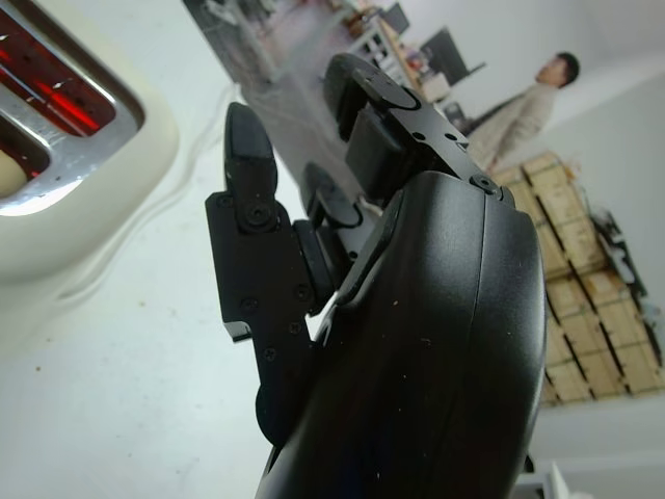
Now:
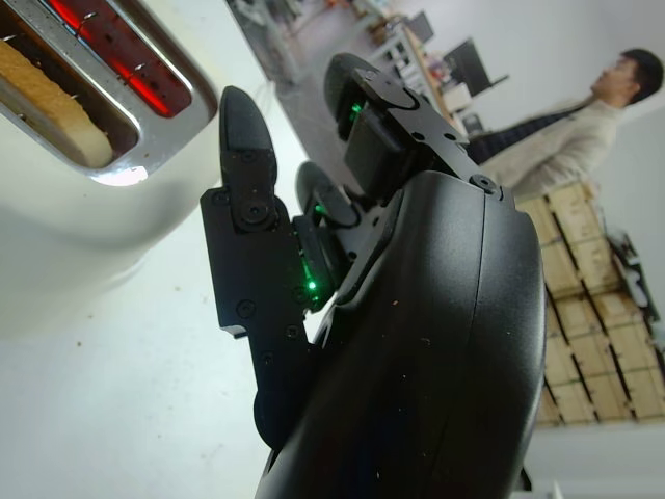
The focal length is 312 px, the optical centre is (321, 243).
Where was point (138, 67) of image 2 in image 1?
[58, 85]
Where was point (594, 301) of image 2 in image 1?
[582, 281]
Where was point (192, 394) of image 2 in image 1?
[164, 410]
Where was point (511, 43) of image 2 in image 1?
[486, 30]
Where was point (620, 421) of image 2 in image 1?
[615, 397]
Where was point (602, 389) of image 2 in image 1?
[595, 366]
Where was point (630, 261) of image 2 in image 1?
[614, 239]
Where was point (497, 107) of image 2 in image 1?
[476, 95]
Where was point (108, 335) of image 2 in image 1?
[69, 357]
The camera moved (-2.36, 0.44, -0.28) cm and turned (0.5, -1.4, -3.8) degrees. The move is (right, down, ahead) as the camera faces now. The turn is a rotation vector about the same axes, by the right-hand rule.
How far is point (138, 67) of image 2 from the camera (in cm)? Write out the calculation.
In image 1: (58, 85)
Lens distortion: small
Without the rotation = (58, 85) rotated by (-0.5, 1.4, 3.8) degrees = (83, 75)
Parallax in x = 83 − 138 = -55 px
Pixels from centre = 83 − 321 = -238 px
Depth = (focal length × move right − pixels from centre × move ahead) / parallax = (312 × (-2.36) − (-238) × (-0.28)) / (-55) = (-736.32 − 66.64) / (-55) = -802.96 / (-55) = 14.6 cm
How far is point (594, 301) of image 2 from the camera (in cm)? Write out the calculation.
In image 1: (582, 281)
Lens distortion: small
Without the rotation = (582, 281) rotated by (-0.5, 1.4, 3.8) degrees = (592, 302)
Parallax in x = 592 − 594 = -2 px, too small to triangulate
Depth by eye ≈ 237.9 cm
